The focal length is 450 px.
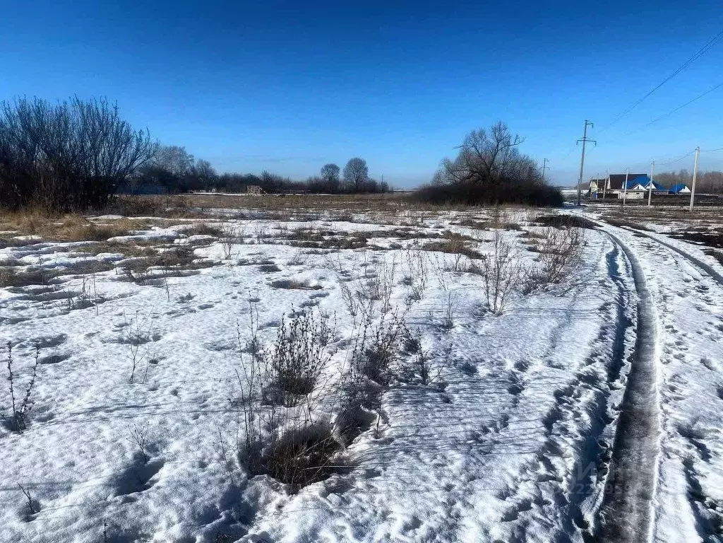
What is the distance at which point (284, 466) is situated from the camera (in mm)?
2613

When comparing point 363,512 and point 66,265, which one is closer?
point 363,512

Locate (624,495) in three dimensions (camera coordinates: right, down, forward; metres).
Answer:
(1.50, 1.28, 2.56)

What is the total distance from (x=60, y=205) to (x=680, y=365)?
75.9 feet

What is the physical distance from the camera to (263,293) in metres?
6.75

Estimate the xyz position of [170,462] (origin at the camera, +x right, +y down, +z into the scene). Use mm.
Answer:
(-1124, 1124, 2639)

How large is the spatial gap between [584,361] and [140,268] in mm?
7579

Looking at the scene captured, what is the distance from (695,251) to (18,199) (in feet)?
85.2

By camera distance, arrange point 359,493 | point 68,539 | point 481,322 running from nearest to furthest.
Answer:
point 68,539 < point 359,493 < point 481,322

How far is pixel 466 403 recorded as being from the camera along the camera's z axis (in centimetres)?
348

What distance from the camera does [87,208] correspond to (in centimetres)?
2139

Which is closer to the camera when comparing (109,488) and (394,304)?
(109,488)

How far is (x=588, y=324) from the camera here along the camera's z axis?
18.2 feet

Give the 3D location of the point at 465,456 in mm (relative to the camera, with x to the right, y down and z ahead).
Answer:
(657, 1164, 2826)

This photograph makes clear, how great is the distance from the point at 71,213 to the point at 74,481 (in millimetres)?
20900

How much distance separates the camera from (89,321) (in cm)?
505

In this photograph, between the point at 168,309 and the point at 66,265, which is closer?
the point at 168,309

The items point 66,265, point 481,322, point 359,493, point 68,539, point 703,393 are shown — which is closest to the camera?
point 68,539

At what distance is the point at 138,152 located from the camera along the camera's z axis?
77.6ft

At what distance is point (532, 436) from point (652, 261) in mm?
9687

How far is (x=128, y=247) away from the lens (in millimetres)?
10891

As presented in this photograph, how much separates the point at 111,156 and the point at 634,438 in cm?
2528

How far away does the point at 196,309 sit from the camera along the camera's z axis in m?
5.75
